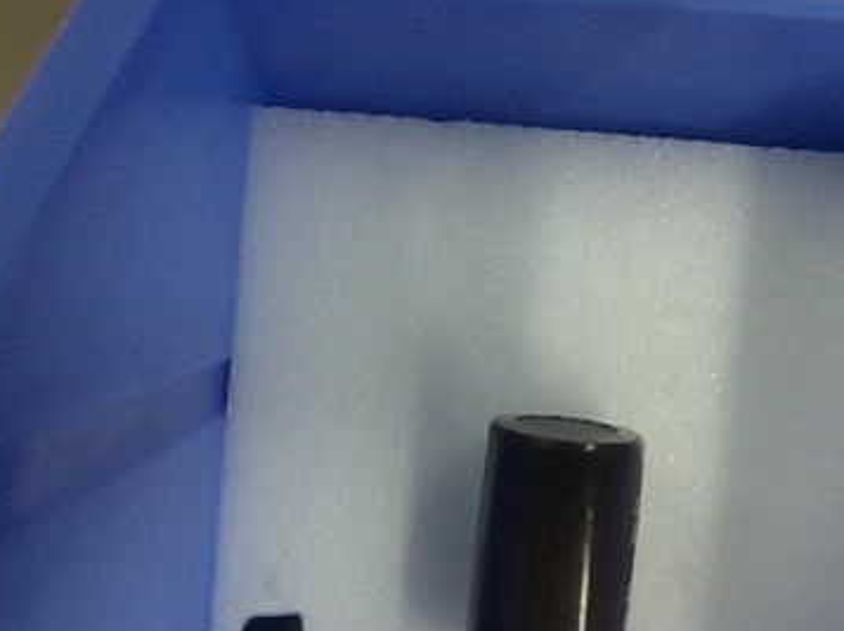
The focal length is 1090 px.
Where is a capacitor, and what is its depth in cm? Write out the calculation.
Position in the image: (559, 566)
Edge pixels: (476, 560), (628, 577)
Apparent span = √((628 − 476)² + (577 − 560)²) = 153 px
True span ≈ 2.7 cm
Distance from the camera = focal length × true span ÷ apparent span = 1090 × 2.7 ÷ 153 = 19.2 cm
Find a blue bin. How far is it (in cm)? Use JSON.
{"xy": [34, 386], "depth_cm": 14.8}
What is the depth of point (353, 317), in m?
0.23
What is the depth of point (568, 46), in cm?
20.2
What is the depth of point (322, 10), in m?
0.20
